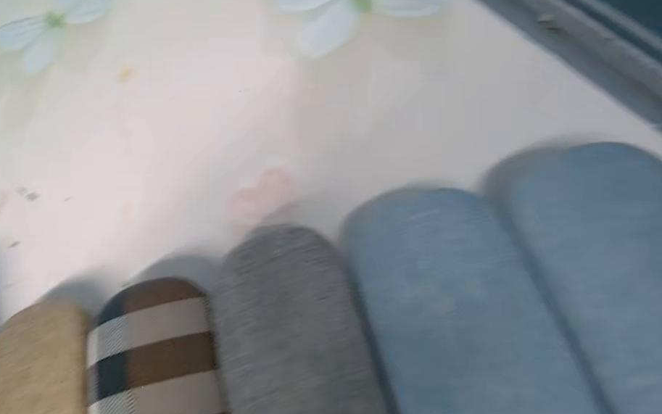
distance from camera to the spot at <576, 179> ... 22 centimeters
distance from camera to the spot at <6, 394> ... 21 centimeters
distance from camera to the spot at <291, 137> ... 29 centimeters
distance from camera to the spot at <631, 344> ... 19 centimeters
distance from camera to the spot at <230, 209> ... 28 centimeters
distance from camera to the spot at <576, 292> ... 20 centimeters
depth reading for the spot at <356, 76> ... 30 centimeters
